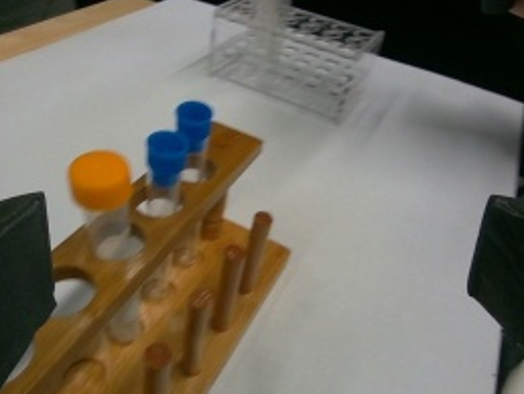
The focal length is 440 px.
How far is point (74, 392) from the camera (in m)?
0.198
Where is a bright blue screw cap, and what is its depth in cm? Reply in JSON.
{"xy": [193, 110], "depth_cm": 19.3}
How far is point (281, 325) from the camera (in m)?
0.255
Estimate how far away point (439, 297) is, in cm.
28.2
